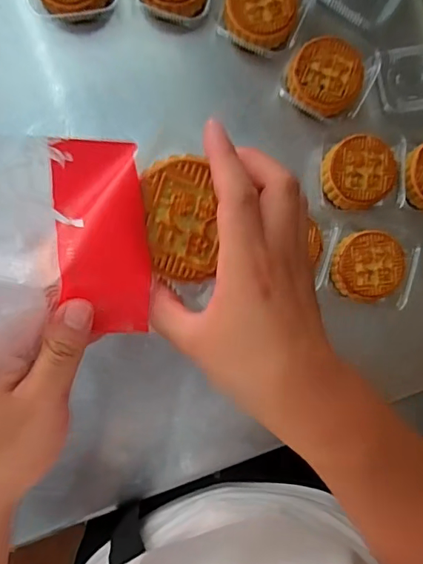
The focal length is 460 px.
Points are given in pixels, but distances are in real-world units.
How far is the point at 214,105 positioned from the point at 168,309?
0.288 meters

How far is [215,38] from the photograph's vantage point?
46.2 cm

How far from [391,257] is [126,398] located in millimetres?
295

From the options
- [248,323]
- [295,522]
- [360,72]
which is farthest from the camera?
[360,72]

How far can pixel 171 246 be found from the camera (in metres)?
0.249

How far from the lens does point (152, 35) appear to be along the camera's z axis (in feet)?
1.523

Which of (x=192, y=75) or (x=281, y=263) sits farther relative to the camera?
(x=192, y=75)

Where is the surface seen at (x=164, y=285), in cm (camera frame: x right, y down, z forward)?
(-2.5, 0.2, 25.0)

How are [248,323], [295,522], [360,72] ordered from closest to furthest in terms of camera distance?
[248,323] < [295,522] < [360,72]

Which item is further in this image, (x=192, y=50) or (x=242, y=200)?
(x=192, y=50)

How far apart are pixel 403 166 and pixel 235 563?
375 millimetres

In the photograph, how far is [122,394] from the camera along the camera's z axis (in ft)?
1.516

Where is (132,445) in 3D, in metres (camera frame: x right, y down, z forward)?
(-0.081, 0.168, 0.467)

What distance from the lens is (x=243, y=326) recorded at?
21.7 cm

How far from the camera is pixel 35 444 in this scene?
8.65 inches

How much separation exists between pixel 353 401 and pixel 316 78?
331 millimetres

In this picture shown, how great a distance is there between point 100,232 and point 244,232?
7.2cm

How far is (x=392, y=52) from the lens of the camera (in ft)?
1.537

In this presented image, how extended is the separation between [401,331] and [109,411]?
0.315 metres

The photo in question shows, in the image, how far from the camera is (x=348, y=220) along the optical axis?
47.1cm

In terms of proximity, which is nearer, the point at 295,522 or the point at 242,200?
the point at 242,200

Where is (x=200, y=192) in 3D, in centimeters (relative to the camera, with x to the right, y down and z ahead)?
(-0.6, -4.7, 24.7)

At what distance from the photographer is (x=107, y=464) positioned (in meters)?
0.484
